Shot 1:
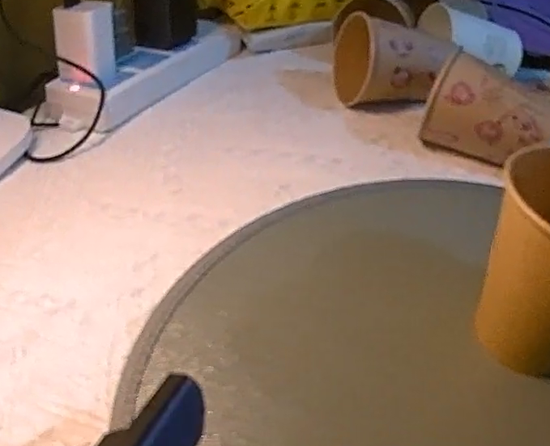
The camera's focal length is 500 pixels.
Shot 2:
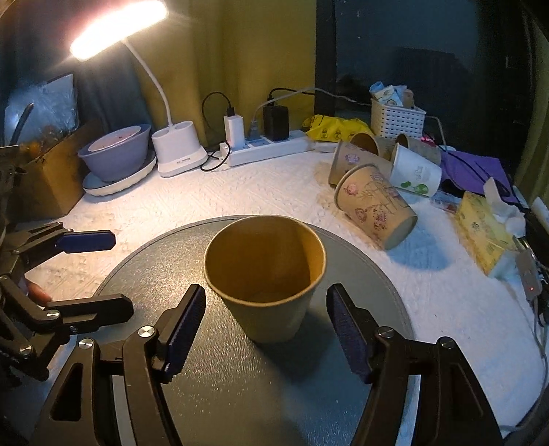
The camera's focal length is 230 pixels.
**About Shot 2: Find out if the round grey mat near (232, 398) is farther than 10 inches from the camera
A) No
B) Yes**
A

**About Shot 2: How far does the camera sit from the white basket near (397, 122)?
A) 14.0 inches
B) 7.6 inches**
A

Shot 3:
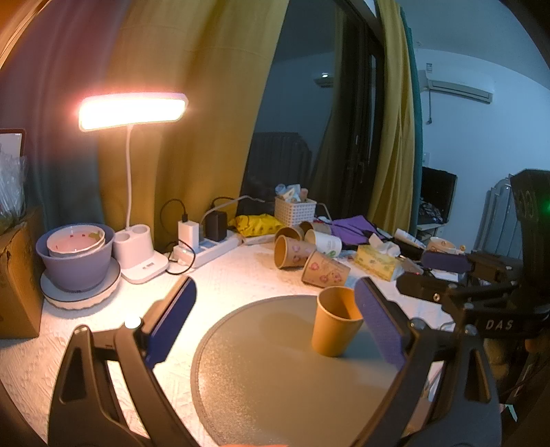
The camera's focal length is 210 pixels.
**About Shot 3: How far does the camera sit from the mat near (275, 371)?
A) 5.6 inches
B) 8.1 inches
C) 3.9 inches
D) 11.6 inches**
B

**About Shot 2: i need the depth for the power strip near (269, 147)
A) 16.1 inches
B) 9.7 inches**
A

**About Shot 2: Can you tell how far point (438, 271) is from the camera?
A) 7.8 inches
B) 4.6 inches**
A

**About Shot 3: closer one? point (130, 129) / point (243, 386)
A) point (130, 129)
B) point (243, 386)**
B

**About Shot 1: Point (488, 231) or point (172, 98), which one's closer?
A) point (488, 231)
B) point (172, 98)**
A

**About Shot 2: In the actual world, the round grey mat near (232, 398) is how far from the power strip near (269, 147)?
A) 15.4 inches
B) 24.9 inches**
A

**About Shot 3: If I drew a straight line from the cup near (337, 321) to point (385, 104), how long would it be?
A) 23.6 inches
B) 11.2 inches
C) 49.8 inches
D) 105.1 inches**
C

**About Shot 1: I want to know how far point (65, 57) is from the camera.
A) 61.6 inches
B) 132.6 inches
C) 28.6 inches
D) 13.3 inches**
D

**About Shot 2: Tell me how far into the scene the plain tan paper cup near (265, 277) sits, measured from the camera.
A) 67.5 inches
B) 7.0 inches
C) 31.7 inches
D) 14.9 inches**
B

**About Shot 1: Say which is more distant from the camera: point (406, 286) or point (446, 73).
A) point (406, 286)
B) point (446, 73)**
B

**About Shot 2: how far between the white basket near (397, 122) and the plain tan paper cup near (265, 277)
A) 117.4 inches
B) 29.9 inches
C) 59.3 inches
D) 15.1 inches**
D

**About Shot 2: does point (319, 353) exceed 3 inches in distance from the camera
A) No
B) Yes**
B

